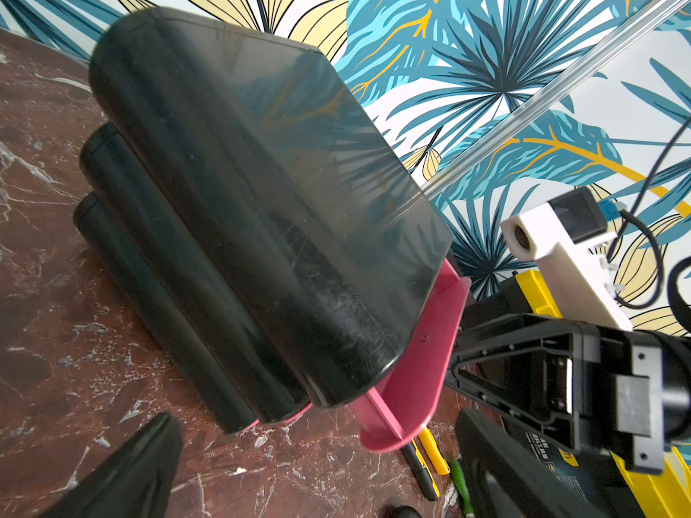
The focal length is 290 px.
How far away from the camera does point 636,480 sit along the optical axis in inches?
17.09

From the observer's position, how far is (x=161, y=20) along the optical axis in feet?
0.439

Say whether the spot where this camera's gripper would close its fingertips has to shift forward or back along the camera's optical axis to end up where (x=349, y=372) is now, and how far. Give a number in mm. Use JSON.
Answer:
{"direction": "forward", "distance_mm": 39}

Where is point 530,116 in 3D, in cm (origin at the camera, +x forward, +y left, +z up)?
(73.2, -43.2, 31.5)

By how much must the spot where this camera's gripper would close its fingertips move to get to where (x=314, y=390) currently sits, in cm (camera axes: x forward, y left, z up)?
(4.6, 0.6, -1.0)

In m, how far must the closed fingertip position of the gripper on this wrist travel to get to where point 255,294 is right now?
0.063

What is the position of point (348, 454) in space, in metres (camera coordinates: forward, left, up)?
(0.306, -0.001, -0.192)

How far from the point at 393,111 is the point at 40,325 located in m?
0.603

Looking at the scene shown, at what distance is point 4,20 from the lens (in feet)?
0.859

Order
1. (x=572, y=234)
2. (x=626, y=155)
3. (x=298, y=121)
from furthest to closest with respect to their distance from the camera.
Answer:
(x=626, y=155) > (x=572, y=234) > (x=298, y=121)

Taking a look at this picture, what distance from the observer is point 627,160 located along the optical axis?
0.630 m

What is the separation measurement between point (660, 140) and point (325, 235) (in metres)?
0.774

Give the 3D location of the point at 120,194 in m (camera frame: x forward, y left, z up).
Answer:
(0.155, 0.130, 0.035)

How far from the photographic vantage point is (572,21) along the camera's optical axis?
1.878 ft

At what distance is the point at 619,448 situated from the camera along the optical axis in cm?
16.8

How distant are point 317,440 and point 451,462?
22.2 cm

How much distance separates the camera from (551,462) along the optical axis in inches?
19.95

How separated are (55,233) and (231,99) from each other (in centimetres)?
19.4

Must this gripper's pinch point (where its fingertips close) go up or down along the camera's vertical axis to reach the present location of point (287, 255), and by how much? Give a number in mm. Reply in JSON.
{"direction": "up", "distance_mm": 52}

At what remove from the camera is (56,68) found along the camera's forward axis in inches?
10.51

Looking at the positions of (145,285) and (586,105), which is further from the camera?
(586,105)

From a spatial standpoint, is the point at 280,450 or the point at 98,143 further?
the point at 280,450

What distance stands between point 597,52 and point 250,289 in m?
0.862

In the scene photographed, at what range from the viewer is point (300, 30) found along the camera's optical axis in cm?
39.3

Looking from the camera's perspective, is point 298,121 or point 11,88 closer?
point 298,121

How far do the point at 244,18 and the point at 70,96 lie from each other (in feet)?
0.710

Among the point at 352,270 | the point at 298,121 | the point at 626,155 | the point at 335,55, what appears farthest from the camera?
the point at 626,155
